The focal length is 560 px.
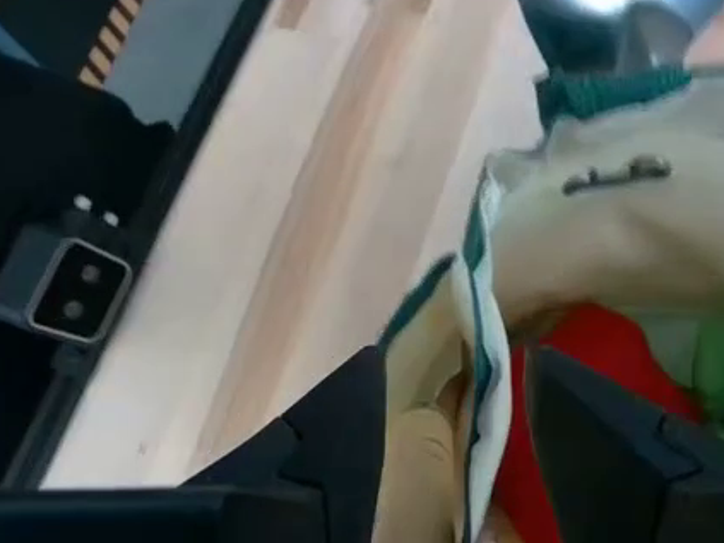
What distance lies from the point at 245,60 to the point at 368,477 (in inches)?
11.99

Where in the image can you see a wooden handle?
(416, 478)

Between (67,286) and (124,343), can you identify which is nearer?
(67,286)

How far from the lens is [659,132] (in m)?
0.12

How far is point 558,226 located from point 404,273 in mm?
122

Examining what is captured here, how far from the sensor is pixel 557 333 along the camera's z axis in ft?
0.64

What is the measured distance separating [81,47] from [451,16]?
1.43 meters

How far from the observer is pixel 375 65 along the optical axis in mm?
315

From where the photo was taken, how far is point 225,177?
31.4 cm

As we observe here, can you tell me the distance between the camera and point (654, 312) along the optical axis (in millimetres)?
188

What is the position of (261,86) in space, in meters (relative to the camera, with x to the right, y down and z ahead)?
(-0.057, -0.106, 0.329)

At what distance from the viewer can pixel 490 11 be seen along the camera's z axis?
1.012ft

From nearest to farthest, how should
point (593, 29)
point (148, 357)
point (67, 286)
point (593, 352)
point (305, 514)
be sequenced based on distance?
point (305, 514)
point (593, 29)
point (593, 352)
point (67, 286)
point (148, 357)

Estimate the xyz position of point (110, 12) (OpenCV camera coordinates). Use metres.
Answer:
(-0.643, -0.665, 1.500)

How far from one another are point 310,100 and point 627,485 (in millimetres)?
288

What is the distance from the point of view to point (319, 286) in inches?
11.05

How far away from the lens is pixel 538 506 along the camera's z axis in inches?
7.07

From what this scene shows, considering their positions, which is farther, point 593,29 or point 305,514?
point 593,29
